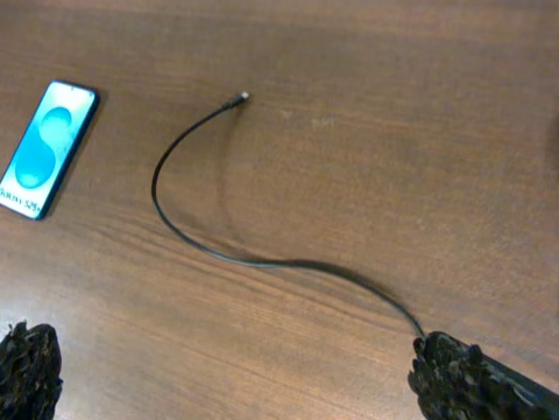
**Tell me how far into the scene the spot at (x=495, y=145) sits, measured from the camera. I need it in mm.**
About 342 mm from the camera.

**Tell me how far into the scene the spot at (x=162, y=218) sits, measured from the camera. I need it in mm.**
About 369 mm from the camera.

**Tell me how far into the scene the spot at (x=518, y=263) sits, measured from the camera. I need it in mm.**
About 317 mm from the camera.

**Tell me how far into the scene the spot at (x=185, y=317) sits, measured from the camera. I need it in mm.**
About 345 mm from the camera.

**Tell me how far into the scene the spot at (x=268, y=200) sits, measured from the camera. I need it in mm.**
About 360 mm from the camera.

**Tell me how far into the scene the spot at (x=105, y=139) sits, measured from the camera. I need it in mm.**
About 406 mm from the camera.

